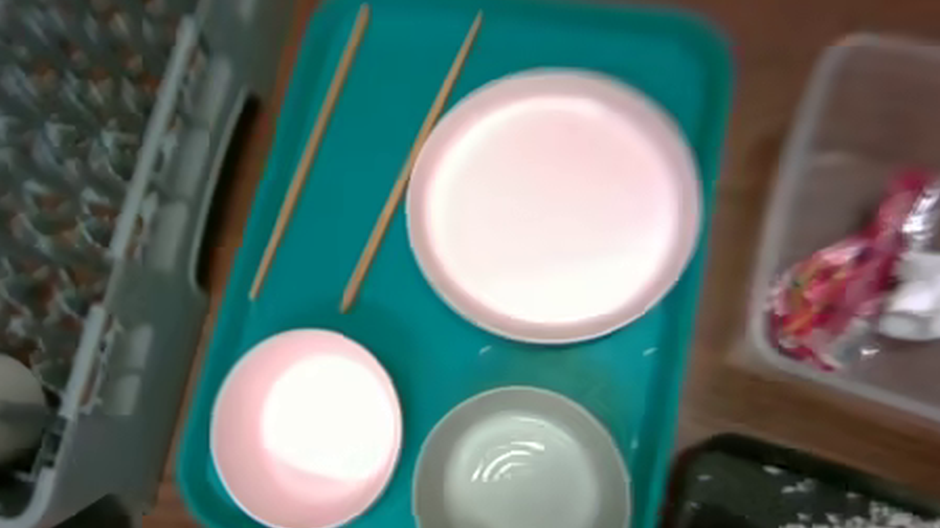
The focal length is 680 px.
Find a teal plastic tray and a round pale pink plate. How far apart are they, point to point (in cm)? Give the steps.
Teal plastic tray: pixel (645, 45), depth ≈ 48.0 cm
Round pale pink plate: pixel (551, 195), depth ≈ 46.1 cm
Difference across the image ≈ 13.1 cm
Depth difference = 48.0 - 46.1 = 1.9 cm
Distance = √(difference across the image² + depth difference²) = √(13.1² + 1.9²) = 13.2 cm
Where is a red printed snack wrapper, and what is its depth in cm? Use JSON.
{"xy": [825, 298], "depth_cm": 40.5}
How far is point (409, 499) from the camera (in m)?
0.431
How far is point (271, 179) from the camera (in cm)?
50.0
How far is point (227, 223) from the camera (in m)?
0.510
